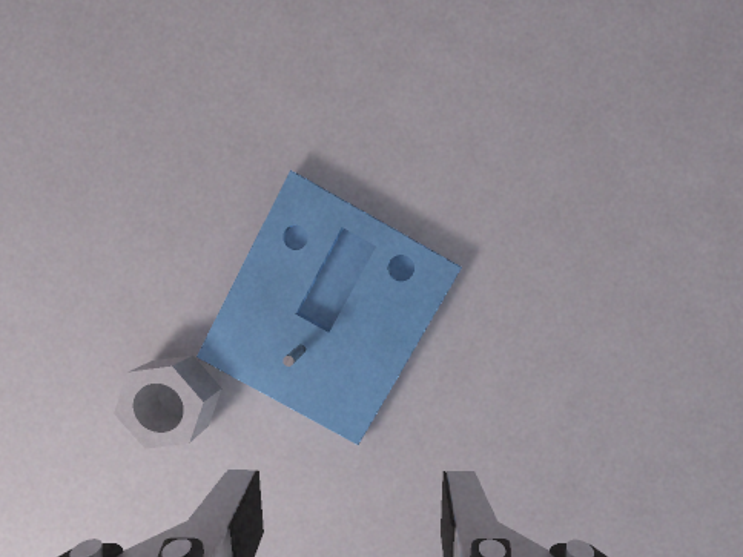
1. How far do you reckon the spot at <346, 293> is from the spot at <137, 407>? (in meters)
0.114 metres
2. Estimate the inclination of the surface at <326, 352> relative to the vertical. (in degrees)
90°
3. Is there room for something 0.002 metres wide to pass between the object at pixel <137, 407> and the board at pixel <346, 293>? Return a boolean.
True
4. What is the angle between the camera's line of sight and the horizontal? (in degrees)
82°
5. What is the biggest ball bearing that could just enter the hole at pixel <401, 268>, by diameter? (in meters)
0.013 metres
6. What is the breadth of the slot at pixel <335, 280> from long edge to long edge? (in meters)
0.018 metres
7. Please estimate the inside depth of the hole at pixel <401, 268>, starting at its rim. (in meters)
0.006 metres
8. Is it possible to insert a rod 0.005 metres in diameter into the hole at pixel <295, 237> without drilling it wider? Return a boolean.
True
